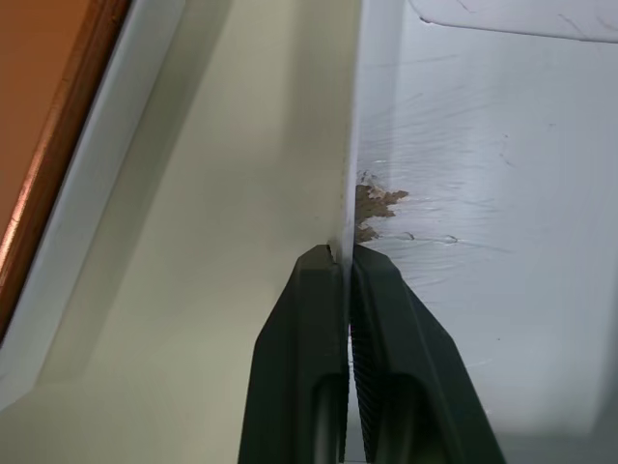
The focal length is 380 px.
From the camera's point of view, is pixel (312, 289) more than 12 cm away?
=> no
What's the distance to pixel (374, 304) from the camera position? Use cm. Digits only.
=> 6.9
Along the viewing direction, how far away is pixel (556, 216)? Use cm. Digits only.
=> 11.7
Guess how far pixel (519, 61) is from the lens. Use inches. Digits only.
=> 4.7
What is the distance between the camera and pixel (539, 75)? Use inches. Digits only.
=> 4.7
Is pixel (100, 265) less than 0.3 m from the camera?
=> yes
